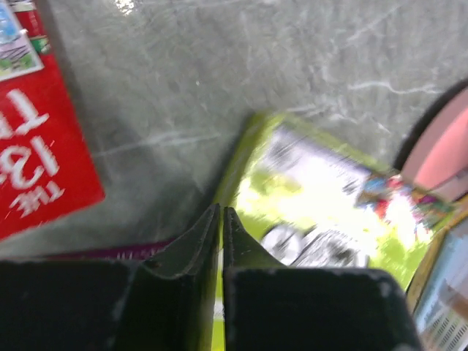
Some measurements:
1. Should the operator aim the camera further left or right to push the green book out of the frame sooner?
left
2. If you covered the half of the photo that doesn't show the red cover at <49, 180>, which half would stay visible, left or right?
left
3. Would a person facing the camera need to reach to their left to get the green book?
yes
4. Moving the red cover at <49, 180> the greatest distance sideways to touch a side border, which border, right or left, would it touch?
right
